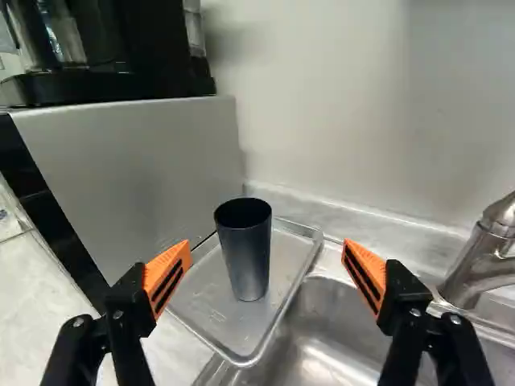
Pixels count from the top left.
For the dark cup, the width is 74 mm.
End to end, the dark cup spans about 184 mm.
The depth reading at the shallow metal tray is 337 mm.
